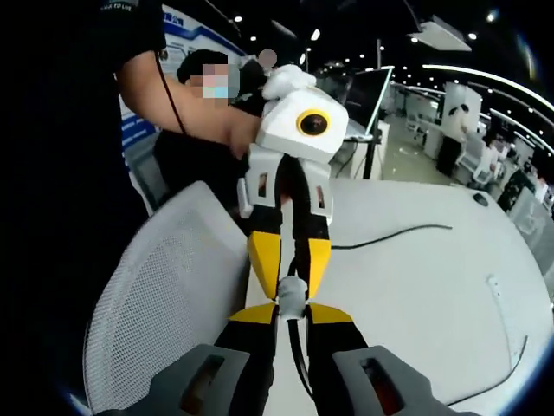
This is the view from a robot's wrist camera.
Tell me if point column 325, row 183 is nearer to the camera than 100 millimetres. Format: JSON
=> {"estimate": false}
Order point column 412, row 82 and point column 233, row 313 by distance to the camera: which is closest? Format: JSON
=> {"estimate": "point column 233, row 313"}
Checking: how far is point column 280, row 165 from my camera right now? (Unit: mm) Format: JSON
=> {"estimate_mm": 159}
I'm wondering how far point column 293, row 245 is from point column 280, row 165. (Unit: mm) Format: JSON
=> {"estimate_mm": 230}
